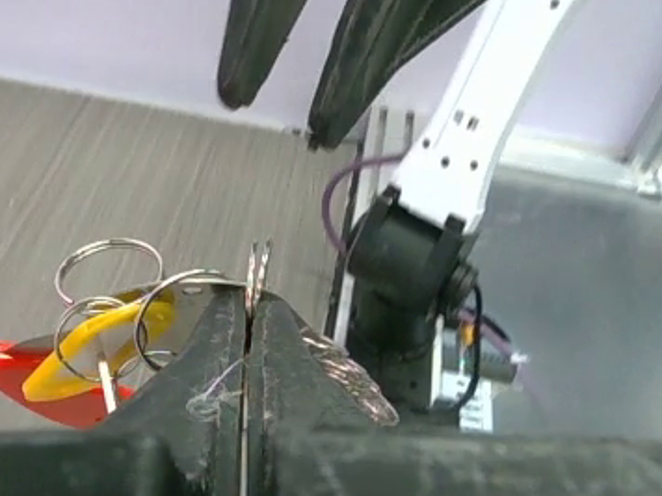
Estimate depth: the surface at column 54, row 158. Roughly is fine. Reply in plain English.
About 70 centimetres from the camera.

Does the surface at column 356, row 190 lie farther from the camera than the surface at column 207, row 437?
yes

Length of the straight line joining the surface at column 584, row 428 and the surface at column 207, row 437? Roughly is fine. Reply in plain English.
They're about 55 centimetres apart.

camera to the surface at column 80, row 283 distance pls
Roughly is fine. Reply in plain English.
It's 60 centimetres away.

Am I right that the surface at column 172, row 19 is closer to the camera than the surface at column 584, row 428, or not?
no

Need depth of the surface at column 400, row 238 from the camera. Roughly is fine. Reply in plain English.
50 centimetres, roughly.

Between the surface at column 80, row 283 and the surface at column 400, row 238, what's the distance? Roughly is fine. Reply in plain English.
Just about 28 centimetres.

